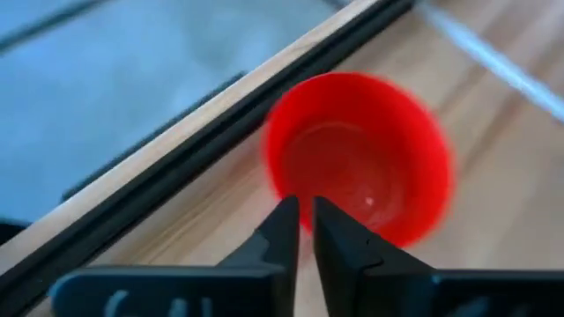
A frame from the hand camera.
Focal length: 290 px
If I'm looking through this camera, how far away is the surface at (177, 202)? 0.192 metres
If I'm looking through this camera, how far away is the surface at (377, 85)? 0.182 metres
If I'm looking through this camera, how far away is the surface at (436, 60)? 0.266 metres
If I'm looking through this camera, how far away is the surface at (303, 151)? 0.206 metres
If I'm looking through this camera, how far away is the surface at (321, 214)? 0.088 metres
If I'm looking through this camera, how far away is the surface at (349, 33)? 0.256 metres
